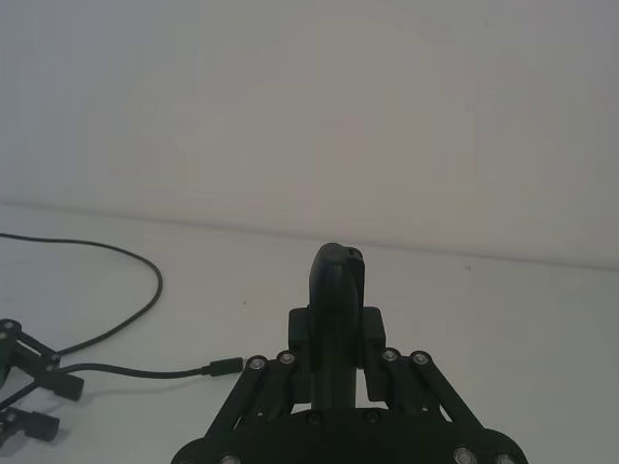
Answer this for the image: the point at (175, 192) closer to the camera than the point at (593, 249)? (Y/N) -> N
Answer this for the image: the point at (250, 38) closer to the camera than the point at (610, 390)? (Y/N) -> N
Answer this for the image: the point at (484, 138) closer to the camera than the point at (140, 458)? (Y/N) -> N
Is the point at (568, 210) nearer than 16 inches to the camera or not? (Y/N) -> N
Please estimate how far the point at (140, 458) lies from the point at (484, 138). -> approximately 18.7 inches
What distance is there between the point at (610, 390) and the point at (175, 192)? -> approximately 22.9 inches
